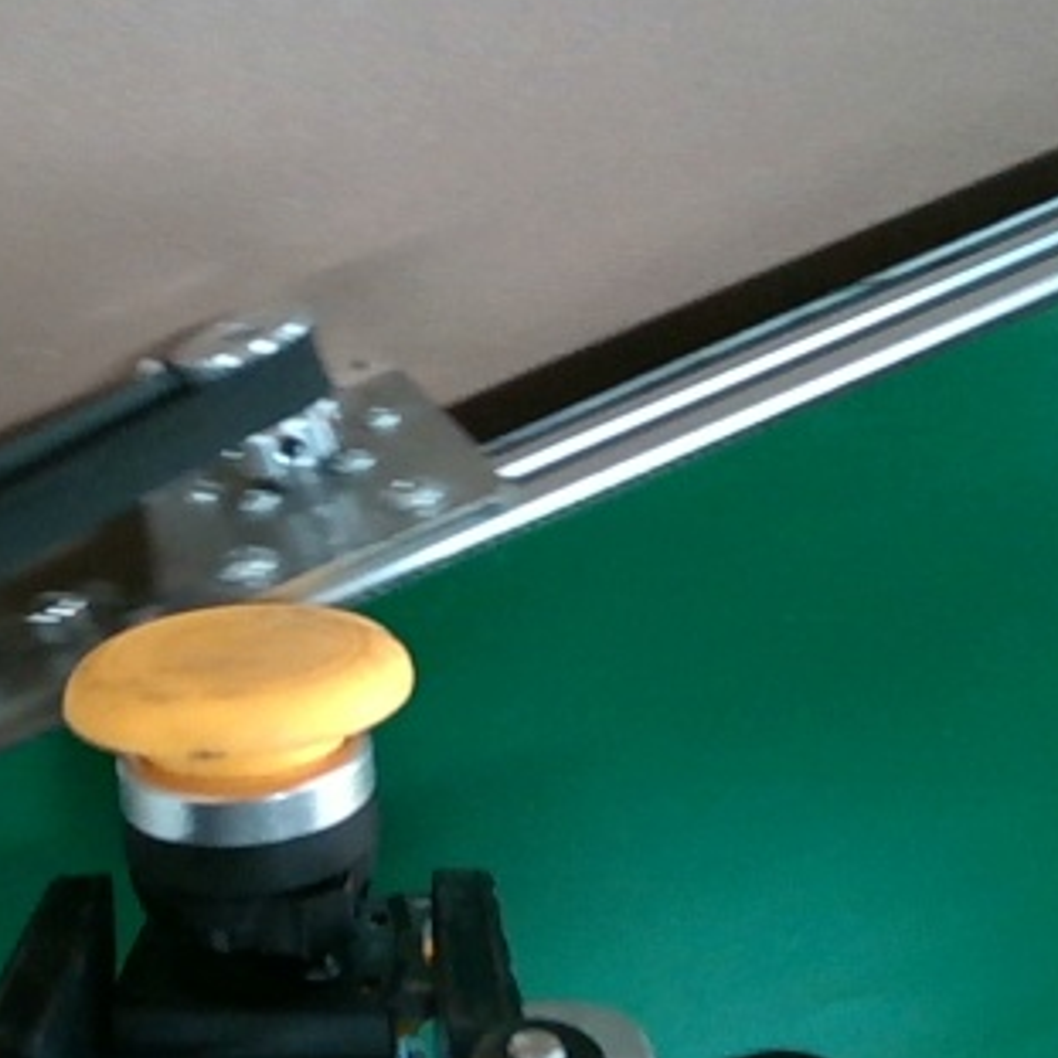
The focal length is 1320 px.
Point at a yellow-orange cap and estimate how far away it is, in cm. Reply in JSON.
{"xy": [233, 699], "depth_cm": 13.9}
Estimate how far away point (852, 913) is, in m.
0.204
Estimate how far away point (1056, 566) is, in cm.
19.3
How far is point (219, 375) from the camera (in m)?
0.191
